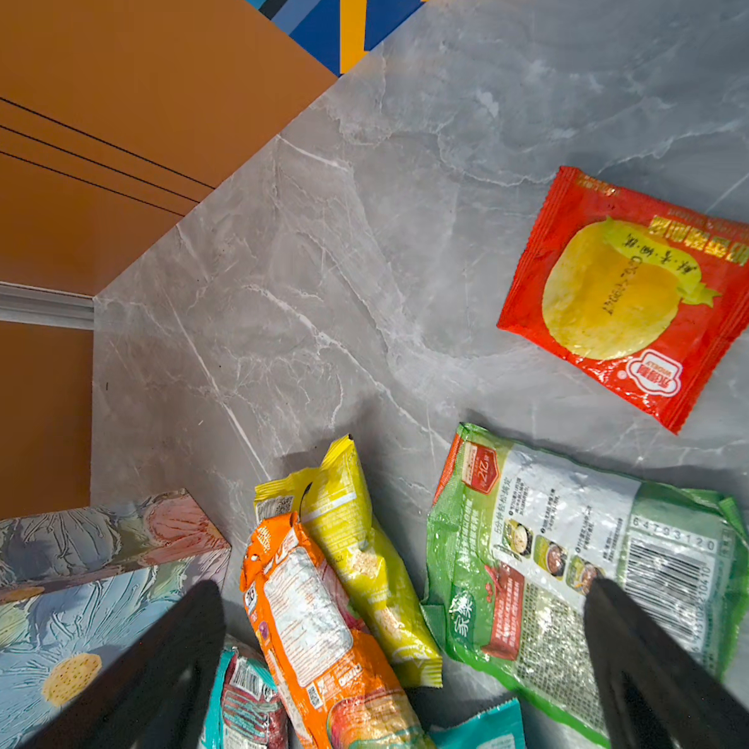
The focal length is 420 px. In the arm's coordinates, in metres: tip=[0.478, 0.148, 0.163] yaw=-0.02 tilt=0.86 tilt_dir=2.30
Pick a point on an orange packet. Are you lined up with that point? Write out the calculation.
Orange packet: at (338, 687)
Where the gripper would land if lowered straight down: (584, 510)
Gap right in the image ≈ -0.127 m
Gap up in the image ≈ -0.102 m
Image right, in the arm's axes = (cos(yaw), sin(yaw)) = (cos(-0.02), sin(-0.02)) = (1.000, -0.020)
Image up, in the arm's axes = (-sin(yaw), cos(yaw)) = (0.020, 1.000)
Move = gap right × image right + gap up × image up = -0.127 × (1.000, -0.020) + (-0.102) × (0.020, 1.000) = (-0.129, -0.099) m
Target = tip + move = (0.478, 0.148) + (-0.129, -0.099) = (0.349, 0.049) m
Distance to move = √((-0.129)² + (-0.099)²) = 0.163 m
Lined up (within 0.02 m)? 0.163 ≥ 0.02, so no
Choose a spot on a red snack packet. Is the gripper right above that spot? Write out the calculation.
Red snack packet: at (645, 282)
Where the gripper would land if lowered straight down: (584, 510)
Gap right in the image ≈ 0.031 m
Gap up in the image ≈ 0.096 m
Image right, in the arm's axes = (cos(yaw), sin(yaw)) = (cos(-0.02), sin(-0.02)) = (1.000, -0.020)
Image up, in the arm's axes = (-sin(yaw), cos(yaw)) = (0.020, 1.000)
Move = gap right × image right + gap up × image up = 0.031 × (1.000, -0.020) + 0.096 × (0.020, 1.000) = (0.033, 0.095) m
Target = tip + move = (0.478, 0.148) + (0.033, 0.095) = (0.511, 0.243) m
Distance to move = √(0.033² + 0.095²) = 0.101 m
Lined up (within 0.02 m)? 0.101 ≥ 0.02, so no
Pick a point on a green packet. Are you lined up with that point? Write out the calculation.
Green packet: at (540, 524)
Where the gripper would land if lowered straight down: (584, 510)
Gap right in the image ≈ -0.022 m
Gap up in the image ≈ -0.009 m
Image right, in the arm's axes = (cos(yaw), sin(yaw)) = (cos(-0.02), sin(-0.02)) = (1.000, -0.020)
Image up, in the arm's axes = (-sin(yaw), cos(yaw)) = (0.020, 1.000)
Move = gap right × image right + gap up × image up = -0.022 × (1.000, -0.020) + (-0.009) × (0.020, 1.000) = (-0.022, -0.009) m
Target = tip + move = (0.478, 0.148) + (-0.022, -0.009) = (0.456, 0.139) m
Distance to move = √((-0.022)² + (-0.009)²) = 0.024 m
Lined up (within 0.02 m)? 0.024 ≥ 0.02, so no
